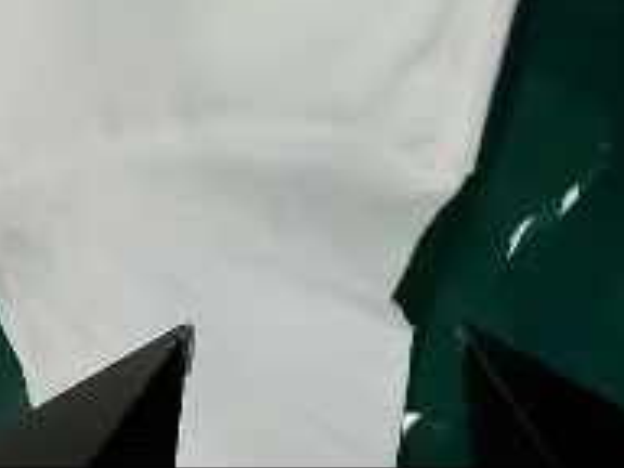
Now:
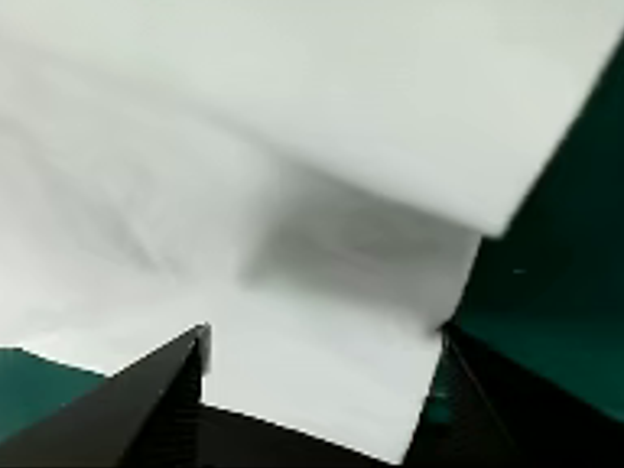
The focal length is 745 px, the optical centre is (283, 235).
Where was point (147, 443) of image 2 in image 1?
on the gripper
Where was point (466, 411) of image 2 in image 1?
on the gripper
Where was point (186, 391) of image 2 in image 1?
on the gripper
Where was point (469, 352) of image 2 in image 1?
on the gripper
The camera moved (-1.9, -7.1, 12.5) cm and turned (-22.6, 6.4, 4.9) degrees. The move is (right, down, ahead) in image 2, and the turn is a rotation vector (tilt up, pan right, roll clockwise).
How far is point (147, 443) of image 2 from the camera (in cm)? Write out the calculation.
Match in image 1: it moves with the camera, so can't triangulate
Depth ≈ 12.7 cm
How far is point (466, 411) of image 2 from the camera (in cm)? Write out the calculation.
Match in image 1: it moves with the camera, so can't triangulate
Depth ≈ 14.5 cm
